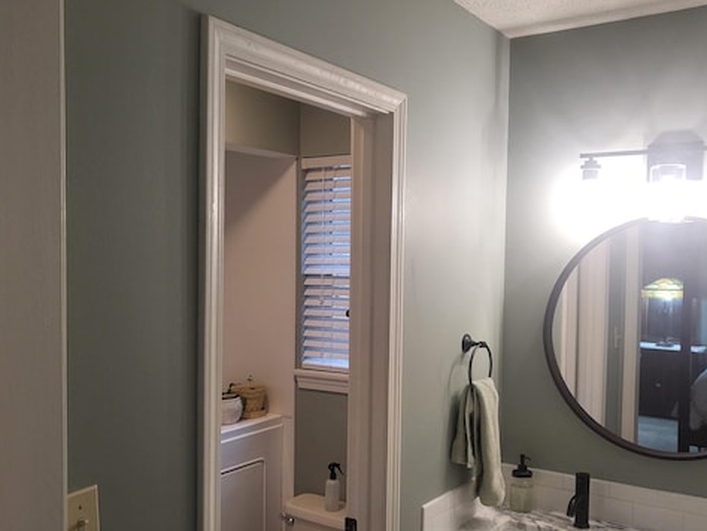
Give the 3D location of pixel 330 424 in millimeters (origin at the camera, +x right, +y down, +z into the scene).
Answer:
(-102, 705, 3117)

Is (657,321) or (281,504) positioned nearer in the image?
(657,321)

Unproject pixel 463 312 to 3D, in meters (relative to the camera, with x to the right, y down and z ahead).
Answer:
(0.37, 0.16, 2.35)

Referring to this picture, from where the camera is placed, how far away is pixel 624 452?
234cm

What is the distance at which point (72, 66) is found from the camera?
3.78 ft

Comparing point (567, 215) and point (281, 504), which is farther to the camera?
point (281, 504)

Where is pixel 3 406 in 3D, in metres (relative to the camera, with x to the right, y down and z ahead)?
(-0.50, 0.20, 1.01)

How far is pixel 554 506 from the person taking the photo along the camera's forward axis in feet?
8.06

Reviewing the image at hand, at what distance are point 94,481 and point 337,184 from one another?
2116 millimetres

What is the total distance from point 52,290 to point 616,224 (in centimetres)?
189

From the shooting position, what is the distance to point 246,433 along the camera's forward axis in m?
3.07

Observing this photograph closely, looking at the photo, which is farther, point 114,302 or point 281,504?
point 281,504

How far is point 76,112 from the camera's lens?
3.82ft

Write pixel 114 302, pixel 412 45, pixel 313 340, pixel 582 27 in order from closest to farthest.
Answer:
pixel 114 302 < pixel 412 45 < pixel 582 27 < pixel 313 340

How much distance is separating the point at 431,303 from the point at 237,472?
1358 millimetres

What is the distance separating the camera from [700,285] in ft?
7.33

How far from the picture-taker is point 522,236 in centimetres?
257

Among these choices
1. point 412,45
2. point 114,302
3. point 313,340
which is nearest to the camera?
point 114,302

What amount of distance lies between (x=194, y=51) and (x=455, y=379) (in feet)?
4.54

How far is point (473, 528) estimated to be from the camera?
7.57 feet

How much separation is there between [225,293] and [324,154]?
853mm

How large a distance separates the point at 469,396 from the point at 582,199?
2.60ft

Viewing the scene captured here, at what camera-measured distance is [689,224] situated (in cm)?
225
